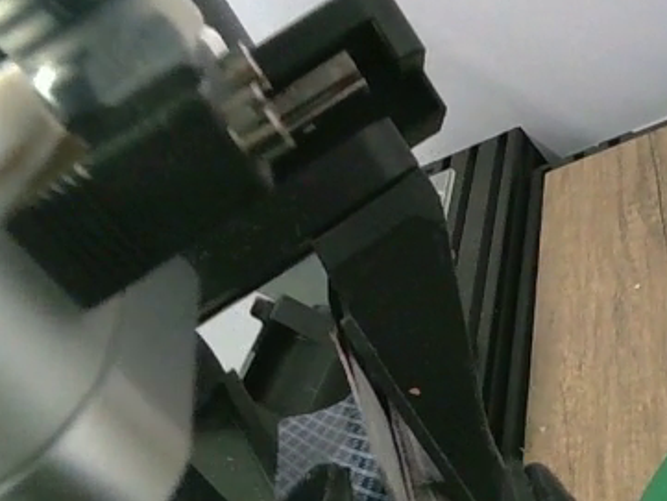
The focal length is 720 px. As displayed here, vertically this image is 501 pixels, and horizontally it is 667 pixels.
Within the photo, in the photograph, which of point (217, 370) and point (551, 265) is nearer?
point (217, 370)

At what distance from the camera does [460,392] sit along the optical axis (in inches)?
4.49

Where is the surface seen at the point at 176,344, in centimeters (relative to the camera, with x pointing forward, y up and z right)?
(6.6, -0.8, -1.4)

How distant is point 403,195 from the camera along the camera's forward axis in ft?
0.342

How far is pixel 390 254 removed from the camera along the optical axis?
4.14 inches

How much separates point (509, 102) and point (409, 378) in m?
0.507

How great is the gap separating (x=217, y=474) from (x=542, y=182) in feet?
1.436

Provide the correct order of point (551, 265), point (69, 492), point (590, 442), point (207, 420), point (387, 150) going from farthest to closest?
point (551, 265) → point (590, 442) → point (207, 420) → point (387, 150) → point (69, 492)

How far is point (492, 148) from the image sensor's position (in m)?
0.601

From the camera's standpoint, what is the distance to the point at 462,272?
1.713 feet

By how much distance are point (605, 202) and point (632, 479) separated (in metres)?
0.197

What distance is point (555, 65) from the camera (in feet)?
1.776

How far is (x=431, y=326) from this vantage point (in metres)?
0.110

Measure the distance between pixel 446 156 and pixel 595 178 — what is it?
0.182 meters

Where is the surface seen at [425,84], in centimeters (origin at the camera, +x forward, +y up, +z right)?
(11.7, 2.7, 1.5)

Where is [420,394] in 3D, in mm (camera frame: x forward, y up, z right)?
(113, -23, 14)

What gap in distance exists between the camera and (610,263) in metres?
0.433

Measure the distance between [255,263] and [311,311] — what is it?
26.0 centimetres

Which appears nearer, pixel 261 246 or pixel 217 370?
pixel 261 246

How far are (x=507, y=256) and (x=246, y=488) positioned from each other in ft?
1.245

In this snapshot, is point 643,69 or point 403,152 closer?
point 403,152

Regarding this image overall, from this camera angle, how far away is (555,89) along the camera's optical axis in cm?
55.8

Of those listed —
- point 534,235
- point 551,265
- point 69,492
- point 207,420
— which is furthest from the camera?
point 534,235
